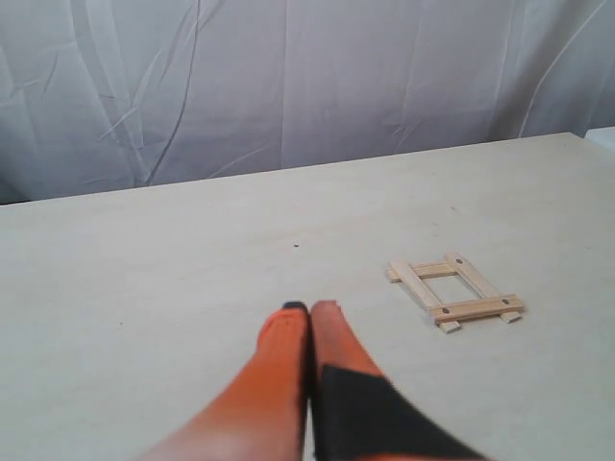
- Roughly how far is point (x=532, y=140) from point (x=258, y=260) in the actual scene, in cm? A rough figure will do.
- It comes to 70 centimetres.
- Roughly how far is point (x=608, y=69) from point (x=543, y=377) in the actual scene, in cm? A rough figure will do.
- It comes to 90 centimetres.
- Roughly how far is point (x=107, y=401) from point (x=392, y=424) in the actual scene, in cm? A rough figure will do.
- It comes to 40 centimetres.
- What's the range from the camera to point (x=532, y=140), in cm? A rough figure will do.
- It's about 99 centimetres away.
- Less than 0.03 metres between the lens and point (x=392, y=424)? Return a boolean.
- False
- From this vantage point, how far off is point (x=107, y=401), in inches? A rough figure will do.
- I'd estimate 16 inches.
